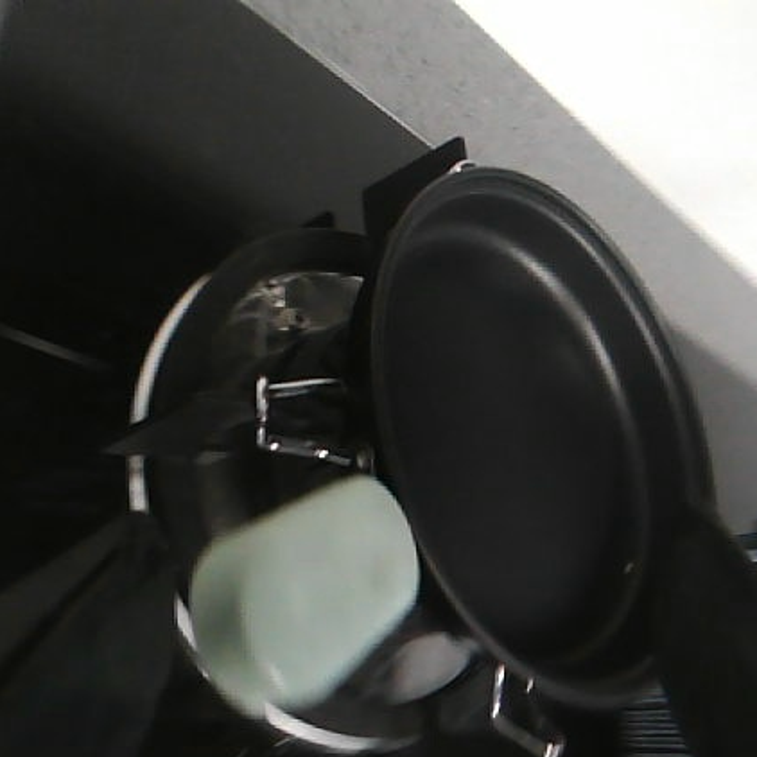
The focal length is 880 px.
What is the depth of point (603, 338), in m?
0.329
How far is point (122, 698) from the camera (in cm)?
9.7
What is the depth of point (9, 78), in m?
0.262
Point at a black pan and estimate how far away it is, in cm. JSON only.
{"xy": [542, 452], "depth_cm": 30.3}
